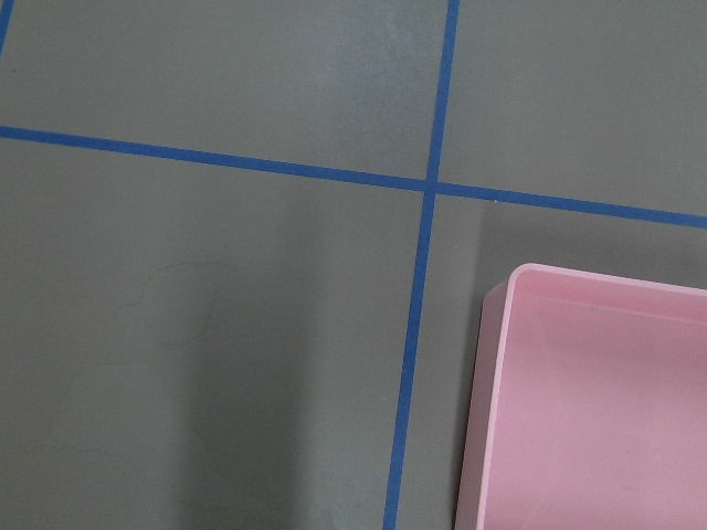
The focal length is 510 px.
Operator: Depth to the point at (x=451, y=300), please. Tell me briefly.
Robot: The point at (x=451, y=300) sits about 0.427 m away.
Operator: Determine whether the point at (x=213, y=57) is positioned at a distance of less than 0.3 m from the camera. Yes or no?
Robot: No
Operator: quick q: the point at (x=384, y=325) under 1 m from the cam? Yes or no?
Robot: Yes
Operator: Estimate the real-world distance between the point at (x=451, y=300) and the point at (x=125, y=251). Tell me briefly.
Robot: Estimated: 0.279 m.
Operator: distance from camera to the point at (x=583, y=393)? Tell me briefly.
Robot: Close to 0.414 m.
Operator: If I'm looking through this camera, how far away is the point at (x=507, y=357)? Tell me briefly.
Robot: Close to 0.416 m.
